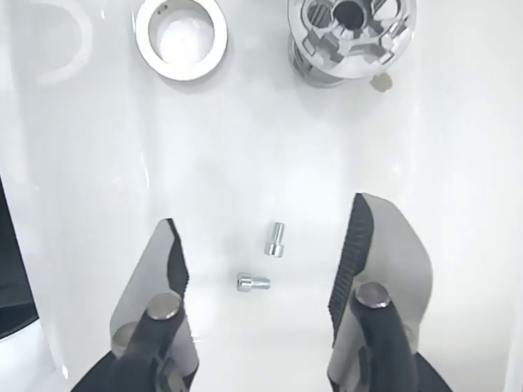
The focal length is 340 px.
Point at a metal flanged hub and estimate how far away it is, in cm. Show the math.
Pixel: (352, 1)
Edges: (288, 15), (415, 7)
Apparent size = √((415 - 288)² + (15 - 7)²) = 127 px
Real size ≈ 5.7 cm
Distance = focal length × real size / apparent size = 340 × 5.7 / 127 = 15.3 cm
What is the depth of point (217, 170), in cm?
21.2
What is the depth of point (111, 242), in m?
0.216
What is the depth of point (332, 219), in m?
0.223
